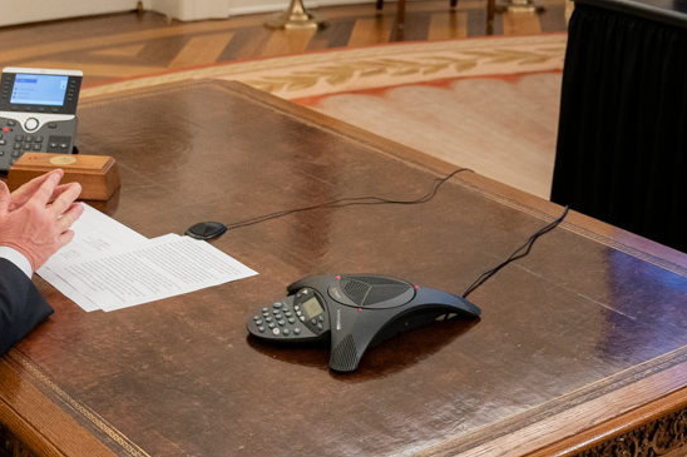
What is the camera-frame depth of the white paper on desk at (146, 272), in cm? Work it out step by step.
Opposite edges: (40, 274), (254, 272)
Actual size across the line of sight ≈ 34.5 cm
Size in the image = √((254 − 40)² + (274 − 272)²) = 214 px
Focal length ≈ 1280 px
Depth = focal length × actual size / size in the image = 1280 × 34.5 / 214 = 206.4 cm
